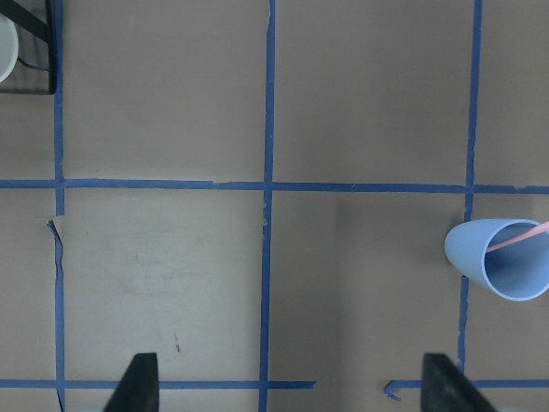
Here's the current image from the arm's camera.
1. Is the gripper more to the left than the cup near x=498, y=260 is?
Yes.
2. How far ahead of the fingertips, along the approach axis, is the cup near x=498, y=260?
13.4 in.
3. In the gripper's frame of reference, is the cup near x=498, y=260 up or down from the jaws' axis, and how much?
Down by 1.6 in.
